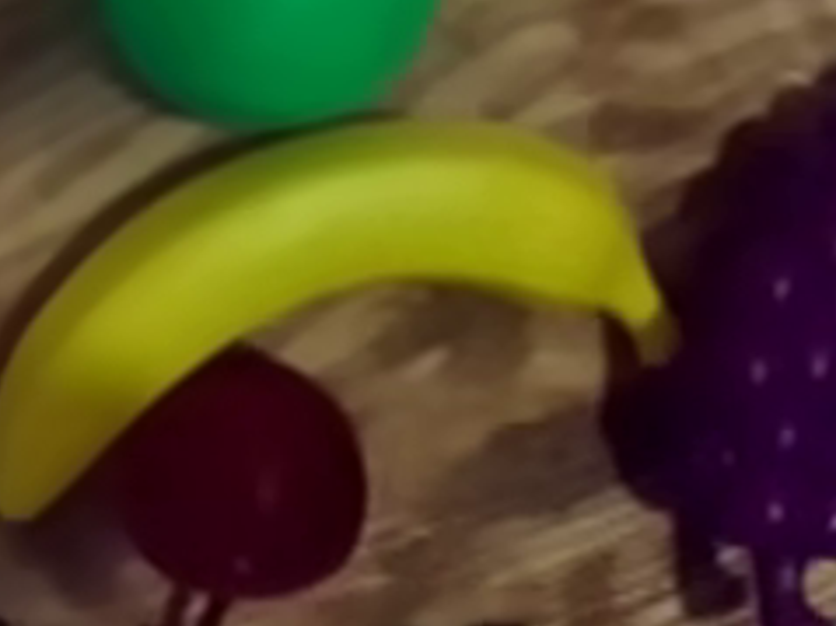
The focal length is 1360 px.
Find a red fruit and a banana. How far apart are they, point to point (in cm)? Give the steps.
Red fruit: pixel (243, 470), depth ~ 26.3 cm
Banana: pixel (299, 278), depth ~ 26.3 cm
Gap across the image ~ 3.9 cm
Depth gap = 26.3 - 26.3 = 0.0 cm
Distance = sqrt(gap across the image**2 + depth gap**2) = sqrt(3.9**2 + 0.0**2) = 3.9 cm
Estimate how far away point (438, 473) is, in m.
0.317
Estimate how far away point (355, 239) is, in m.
0.265
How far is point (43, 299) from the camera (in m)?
0.287
